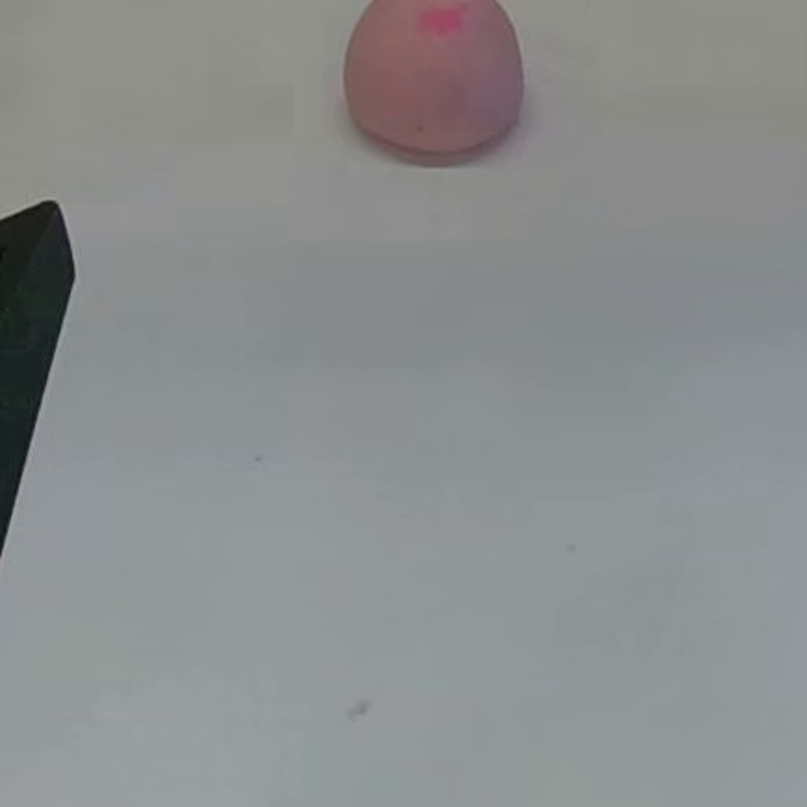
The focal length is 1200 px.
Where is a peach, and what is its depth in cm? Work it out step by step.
Pixel: (435, 64)
Opposite edges: (344, 67), (524, 67)
Span in the image = 524 - 344 = 180 px
True span: about 5.8 cm
Depth = focal length * true span / span in the image = 1200 * 5.8 / 180 = 38.7 cm
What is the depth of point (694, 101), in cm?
42.1
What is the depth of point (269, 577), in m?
0.280
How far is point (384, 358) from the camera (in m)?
0.331
